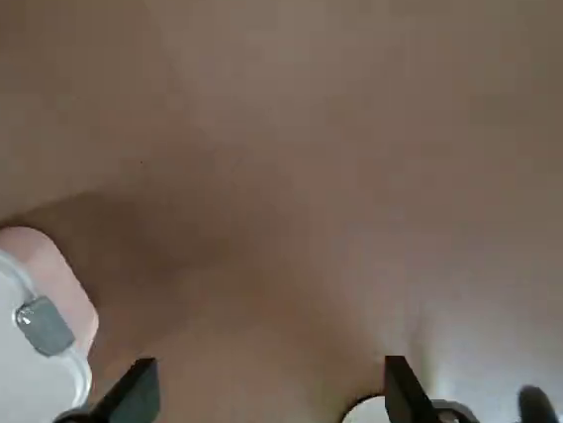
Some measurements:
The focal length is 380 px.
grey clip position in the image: (46,326)
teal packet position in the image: Can't see any teal packet
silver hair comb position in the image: No silver hair comb in this image
